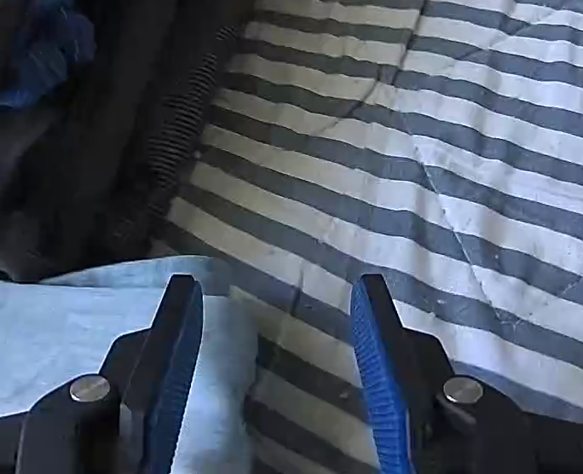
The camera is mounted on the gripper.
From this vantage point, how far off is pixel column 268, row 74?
25.8 centimetres
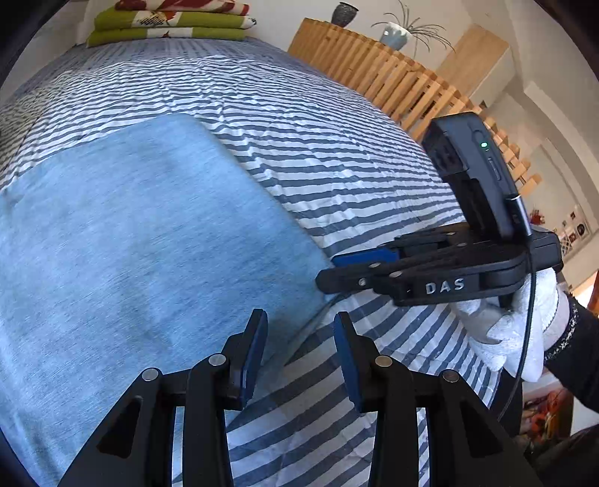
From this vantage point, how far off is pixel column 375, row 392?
6.4 centimetres
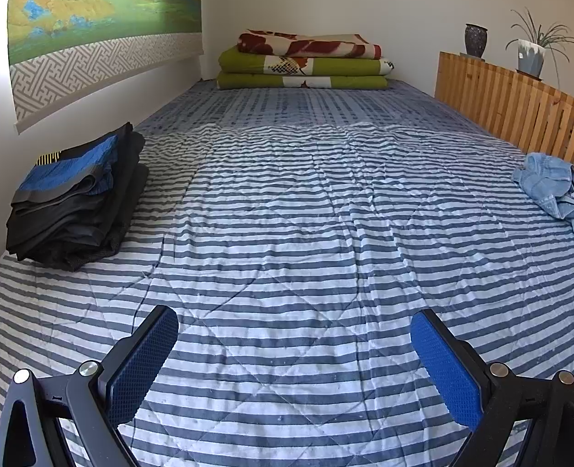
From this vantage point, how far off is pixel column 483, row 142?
86.1 centimetres
